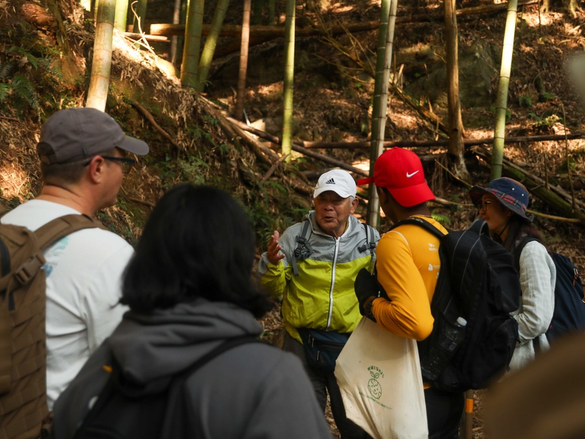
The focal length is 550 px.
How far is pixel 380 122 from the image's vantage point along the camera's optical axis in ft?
21.9

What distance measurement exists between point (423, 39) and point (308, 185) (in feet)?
21.9

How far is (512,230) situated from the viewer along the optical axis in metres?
3.54

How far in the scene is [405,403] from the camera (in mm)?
2628

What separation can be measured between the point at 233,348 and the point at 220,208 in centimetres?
36

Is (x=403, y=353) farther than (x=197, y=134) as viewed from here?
No

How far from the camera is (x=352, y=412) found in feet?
9.33

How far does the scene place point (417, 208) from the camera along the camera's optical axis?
2895 mm

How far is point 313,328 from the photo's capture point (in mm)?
3611

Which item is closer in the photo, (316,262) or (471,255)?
(471,255)

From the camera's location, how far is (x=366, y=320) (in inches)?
113

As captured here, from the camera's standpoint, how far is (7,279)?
1732 millimetres

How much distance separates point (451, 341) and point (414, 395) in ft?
1.05

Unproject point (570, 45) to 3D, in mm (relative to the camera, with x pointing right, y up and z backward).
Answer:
(6914, 4331, -13458)

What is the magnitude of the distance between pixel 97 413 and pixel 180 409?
23 cm

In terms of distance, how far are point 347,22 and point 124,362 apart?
14712mm

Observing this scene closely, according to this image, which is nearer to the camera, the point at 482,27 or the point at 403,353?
the point at 403,353

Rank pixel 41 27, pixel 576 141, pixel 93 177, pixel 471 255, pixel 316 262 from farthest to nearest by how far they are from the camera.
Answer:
pixel 576 141 → pixel 41 27 → pixel 316 262 → pixel 471 255 → pixel 93 177

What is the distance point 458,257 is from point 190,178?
5.52 metres

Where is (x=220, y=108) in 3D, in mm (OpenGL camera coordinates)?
(-1418, 2189, -10898)

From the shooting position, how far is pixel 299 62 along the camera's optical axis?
14141 millimetres

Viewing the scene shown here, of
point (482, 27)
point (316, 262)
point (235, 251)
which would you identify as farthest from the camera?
point (482, 27)

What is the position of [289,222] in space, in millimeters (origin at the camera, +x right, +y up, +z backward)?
(-37, -38, -8011)
